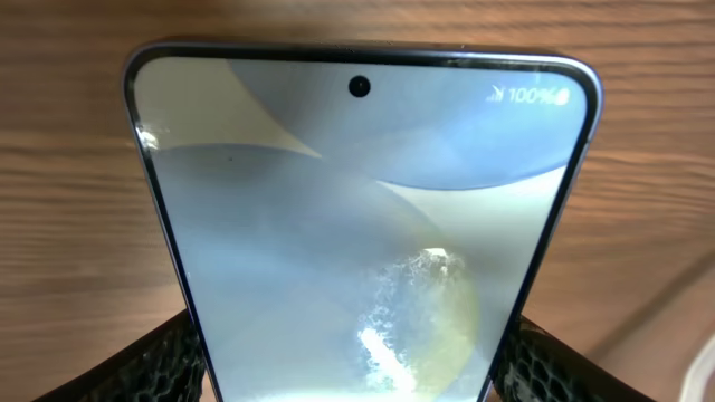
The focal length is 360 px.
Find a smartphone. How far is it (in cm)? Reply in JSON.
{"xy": [361, 168], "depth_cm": 6.4}
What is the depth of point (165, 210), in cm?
7.1
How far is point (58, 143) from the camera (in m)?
0.146
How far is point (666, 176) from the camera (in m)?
0.255
